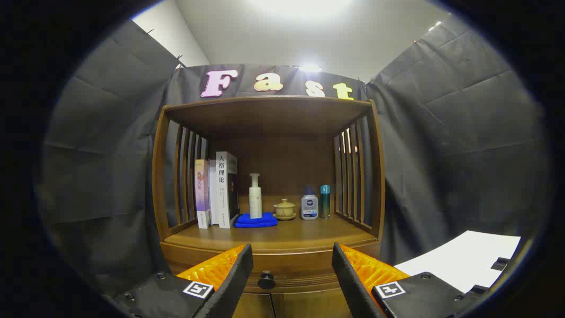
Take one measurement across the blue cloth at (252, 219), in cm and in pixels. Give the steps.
Physical size: about 12.7 cm
Opposite edges: (236, 221), (276, 218)
Size in pixels = sqrt((276 - 236)^2 + (221 - 218)^2) = 40 px
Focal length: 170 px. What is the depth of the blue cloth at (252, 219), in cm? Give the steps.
Distance from the camera = focal length * physical size / size in pixels = 170 * 12.7 / 40 = 54.0 cm
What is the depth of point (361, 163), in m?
0.458
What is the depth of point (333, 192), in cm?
70.3
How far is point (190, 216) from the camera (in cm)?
48.2
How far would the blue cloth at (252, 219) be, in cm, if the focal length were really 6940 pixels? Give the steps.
Distance from the camera = focal length * physical size / size in pixels = 6940 * 12.7 / 40 = 2203.4 cm
